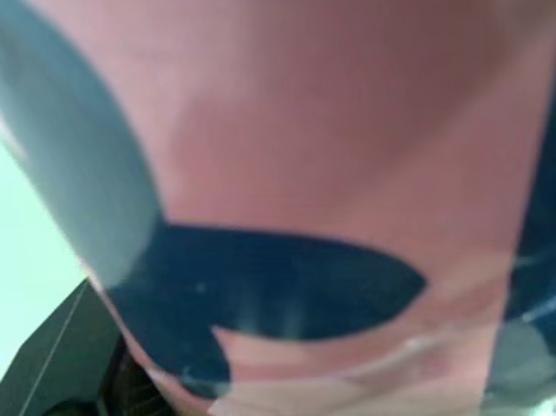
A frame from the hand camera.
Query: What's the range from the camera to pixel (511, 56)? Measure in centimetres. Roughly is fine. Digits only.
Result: 4
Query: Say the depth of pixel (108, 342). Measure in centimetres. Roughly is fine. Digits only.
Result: 7
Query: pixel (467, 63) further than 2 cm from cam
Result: Yes.
